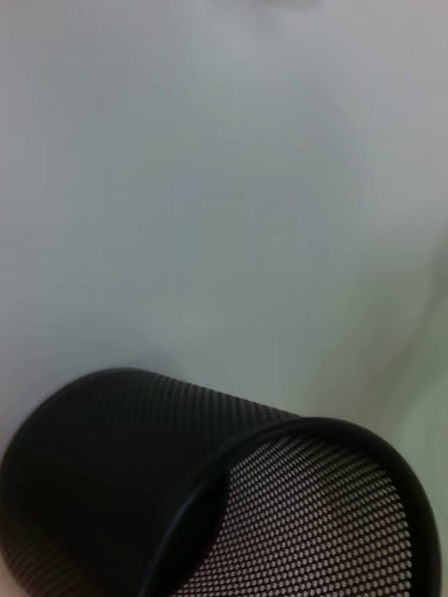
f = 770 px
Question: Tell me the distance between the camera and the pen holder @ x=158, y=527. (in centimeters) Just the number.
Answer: 15.7

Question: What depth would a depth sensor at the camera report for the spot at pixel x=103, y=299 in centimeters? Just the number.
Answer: 25.4

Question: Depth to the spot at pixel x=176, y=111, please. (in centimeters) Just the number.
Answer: 26.6

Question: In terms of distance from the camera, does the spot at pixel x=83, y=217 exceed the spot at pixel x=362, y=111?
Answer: No.

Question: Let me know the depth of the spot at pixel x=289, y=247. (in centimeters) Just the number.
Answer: 29.4

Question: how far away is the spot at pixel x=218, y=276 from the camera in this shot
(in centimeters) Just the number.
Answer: 27.7

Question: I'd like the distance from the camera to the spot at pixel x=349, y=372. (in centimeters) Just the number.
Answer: 31.1

